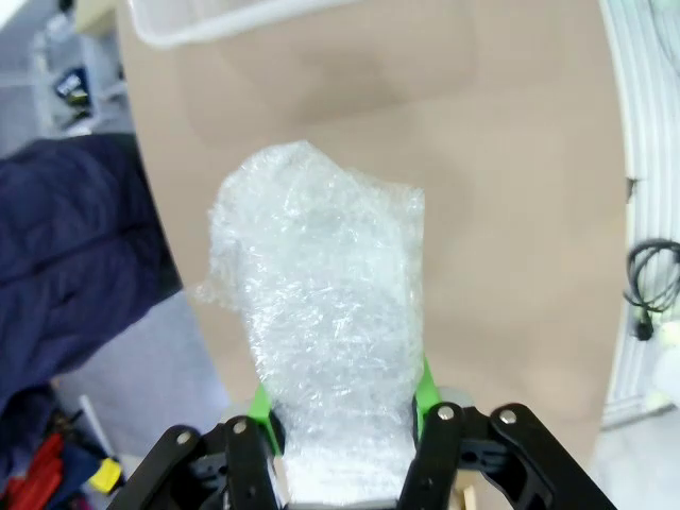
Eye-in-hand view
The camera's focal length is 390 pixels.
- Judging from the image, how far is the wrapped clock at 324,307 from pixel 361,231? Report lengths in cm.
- 2.5 cm
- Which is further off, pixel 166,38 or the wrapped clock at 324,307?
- Pixel 166,38
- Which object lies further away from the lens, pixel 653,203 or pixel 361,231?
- Pixel 653,203
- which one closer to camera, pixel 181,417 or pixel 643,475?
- Pixel 643,475
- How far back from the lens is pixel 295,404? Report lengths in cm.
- 12.3 cm
